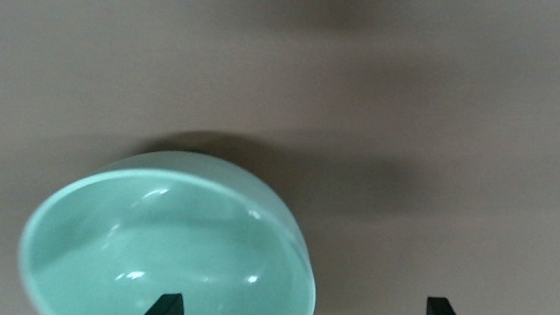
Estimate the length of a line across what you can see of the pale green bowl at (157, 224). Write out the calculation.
True size: about 13.1 cm
Edge pixels: (34, 213), (314, 310)
Size in pixels = sqrt((314 - 34)^2 + (310 - 213)^2) = 296 px
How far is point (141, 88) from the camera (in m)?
0.200
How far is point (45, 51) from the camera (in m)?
0.191
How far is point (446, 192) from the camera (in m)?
0.232
